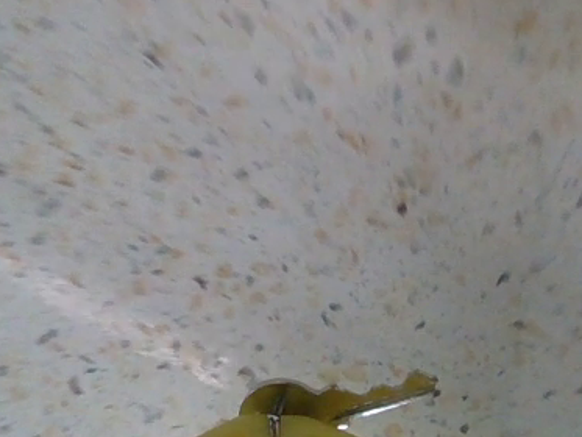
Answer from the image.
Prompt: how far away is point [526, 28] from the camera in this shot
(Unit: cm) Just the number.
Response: 10.6

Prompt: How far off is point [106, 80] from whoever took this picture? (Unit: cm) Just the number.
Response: 11.6

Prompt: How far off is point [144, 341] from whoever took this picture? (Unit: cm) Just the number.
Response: 12.2

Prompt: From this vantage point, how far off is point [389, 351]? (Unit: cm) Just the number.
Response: 11.6

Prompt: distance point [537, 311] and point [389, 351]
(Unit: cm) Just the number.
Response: 2.8

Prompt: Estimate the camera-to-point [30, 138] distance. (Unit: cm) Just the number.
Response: 12.0

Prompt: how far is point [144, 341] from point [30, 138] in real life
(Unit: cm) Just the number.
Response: 4.7

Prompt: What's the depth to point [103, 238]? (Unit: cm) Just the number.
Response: 12.1

